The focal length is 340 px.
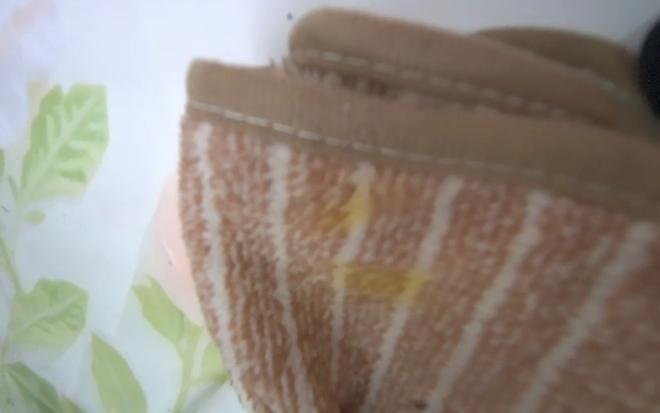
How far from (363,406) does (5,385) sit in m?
0.193

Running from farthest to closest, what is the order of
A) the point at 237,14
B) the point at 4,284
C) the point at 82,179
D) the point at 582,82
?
the point at 4,284 > the point at 82,179 > the point at 237,14 > the point at 582,82

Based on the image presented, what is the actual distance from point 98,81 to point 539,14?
0.396 feet

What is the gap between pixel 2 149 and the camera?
0.412 ft

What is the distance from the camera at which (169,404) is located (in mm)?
128

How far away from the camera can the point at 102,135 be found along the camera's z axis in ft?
0.368

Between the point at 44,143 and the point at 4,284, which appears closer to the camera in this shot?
the point at 44,143

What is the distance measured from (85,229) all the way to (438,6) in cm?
13.1

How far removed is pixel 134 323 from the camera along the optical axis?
0.125 metres

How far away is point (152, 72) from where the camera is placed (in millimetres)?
102

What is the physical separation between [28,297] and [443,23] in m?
0.182

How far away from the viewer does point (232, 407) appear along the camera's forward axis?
0.115m

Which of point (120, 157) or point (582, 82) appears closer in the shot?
point (582, 82)

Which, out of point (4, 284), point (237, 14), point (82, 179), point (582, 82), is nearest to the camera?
point (582, 82)

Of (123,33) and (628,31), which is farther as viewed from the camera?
(123,33)

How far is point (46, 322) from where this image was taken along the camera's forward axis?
13.9cm

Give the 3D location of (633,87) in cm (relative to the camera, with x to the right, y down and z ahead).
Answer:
(5.7, -2.1, 6.9)

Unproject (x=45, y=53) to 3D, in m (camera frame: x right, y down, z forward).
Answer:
(-0.094, -0.046, 0.112)

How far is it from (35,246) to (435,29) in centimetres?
15.9

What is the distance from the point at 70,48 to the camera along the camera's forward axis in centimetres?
10.9

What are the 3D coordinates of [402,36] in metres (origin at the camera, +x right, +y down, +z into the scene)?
(0.015, -0.034, 0.078)

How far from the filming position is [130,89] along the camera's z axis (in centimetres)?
10.6

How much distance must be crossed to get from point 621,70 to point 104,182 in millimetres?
142
